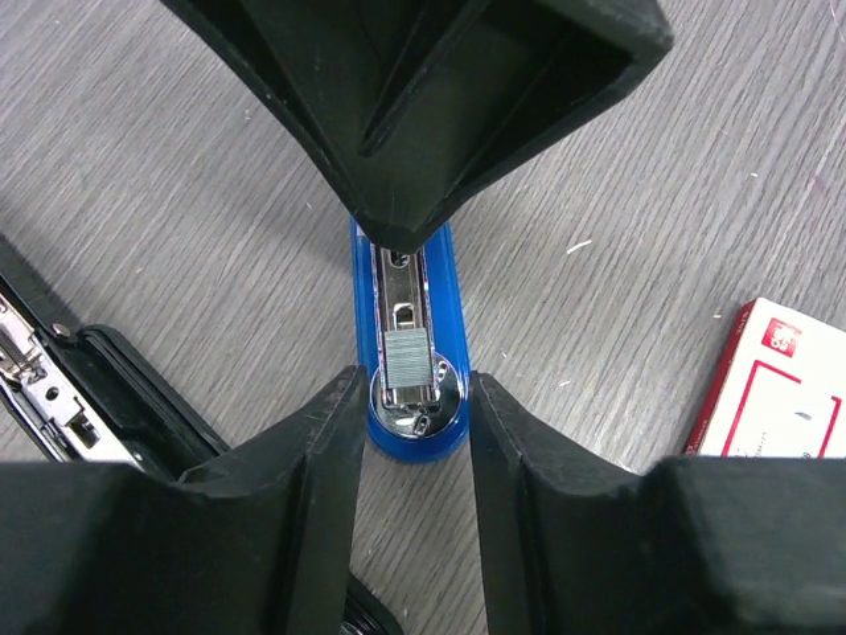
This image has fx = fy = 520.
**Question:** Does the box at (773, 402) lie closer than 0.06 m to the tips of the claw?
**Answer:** no

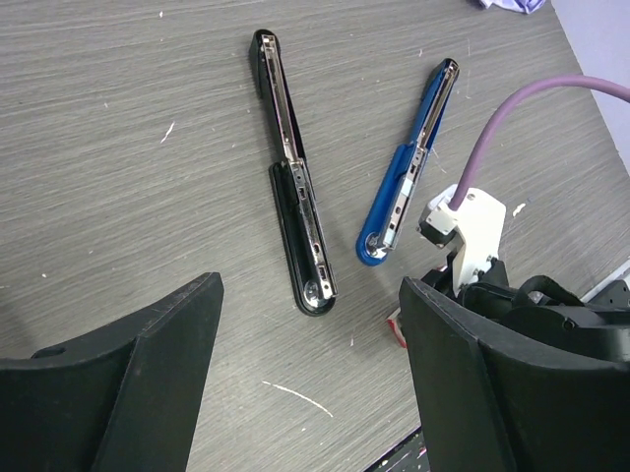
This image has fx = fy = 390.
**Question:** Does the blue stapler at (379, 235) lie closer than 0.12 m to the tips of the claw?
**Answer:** no

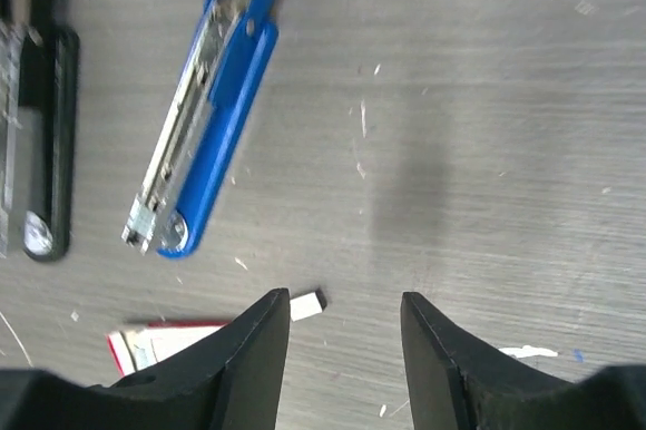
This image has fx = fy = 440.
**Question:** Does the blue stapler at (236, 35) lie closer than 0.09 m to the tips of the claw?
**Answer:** no

